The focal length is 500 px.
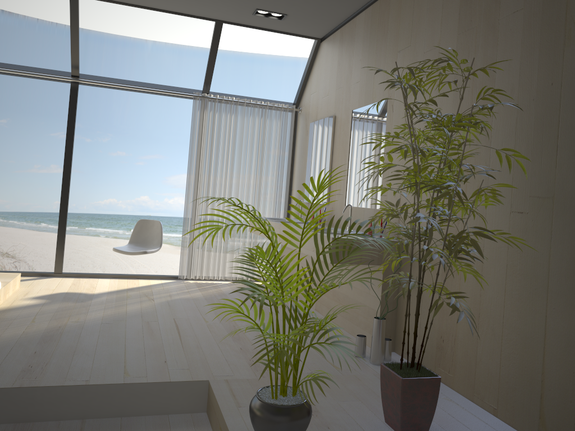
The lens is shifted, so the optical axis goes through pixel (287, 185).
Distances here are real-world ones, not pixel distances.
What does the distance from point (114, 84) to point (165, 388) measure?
3.58 m

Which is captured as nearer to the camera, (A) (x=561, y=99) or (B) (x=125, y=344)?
(A) (x=561, y=99)

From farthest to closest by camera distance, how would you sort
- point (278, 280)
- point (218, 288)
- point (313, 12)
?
1. point (218, 288)
2. point (313, 12)
3. point (278, 280)

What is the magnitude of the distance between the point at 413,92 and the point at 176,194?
46.4 ft

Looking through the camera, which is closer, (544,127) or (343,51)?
(544,127)

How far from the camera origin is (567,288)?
2160 mm

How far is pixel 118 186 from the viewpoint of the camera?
49.6ft

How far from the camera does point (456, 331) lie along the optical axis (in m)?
2.84

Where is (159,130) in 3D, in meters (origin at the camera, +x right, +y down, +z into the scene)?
(-3.98, -1.72, 15.43)

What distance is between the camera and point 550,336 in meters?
2.22

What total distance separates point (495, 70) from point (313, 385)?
1992 mm

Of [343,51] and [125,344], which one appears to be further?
[343,51]

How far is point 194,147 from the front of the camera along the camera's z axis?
5493 mm

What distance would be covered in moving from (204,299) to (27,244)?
11570 millimetres

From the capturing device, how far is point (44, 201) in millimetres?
14314

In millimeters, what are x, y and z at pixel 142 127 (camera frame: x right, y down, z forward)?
(-4474, -1807, 15320)

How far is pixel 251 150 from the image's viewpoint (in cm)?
571

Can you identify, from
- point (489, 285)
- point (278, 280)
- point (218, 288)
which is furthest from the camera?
point (218, 288)

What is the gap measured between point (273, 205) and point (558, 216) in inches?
150

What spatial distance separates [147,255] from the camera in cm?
1534

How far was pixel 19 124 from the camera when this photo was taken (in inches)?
549

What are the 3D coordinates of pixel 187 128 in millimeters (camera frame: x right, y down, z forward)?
(-3132, -1806, 15618)

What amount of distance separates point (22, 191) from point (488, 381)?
46.9 ft
